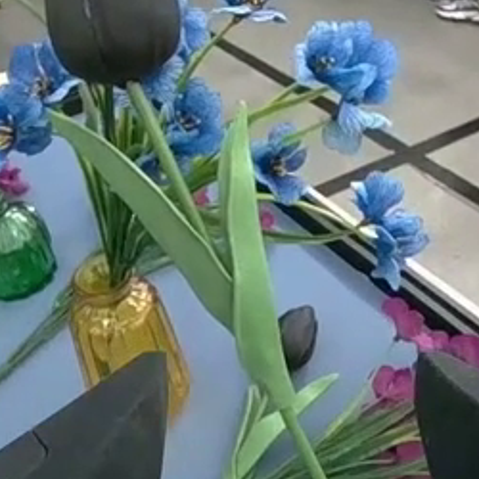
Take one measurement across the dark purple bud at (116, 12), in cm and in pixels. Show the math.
Actual size ≈ 3.7 cm
Edges: (46, 12), (181, 12)
Apparent size = 181 - 46 = 135 px
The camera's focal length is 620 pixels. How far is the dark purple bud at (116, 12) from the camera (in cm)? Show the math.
Distance = focal length * actual size / apparent size = 620 * 3.7 / 135 = 17.0 cm
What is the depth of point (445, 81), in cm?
246.8
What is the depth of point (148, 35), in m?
0.175
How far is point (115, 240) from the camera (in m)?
0.313
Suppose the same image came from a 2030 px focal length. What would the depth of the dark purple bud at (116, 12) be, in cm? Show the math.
Distance = focal length * actual size / apparent size = 2030 * 3.7 / 135 = 55.6 cm
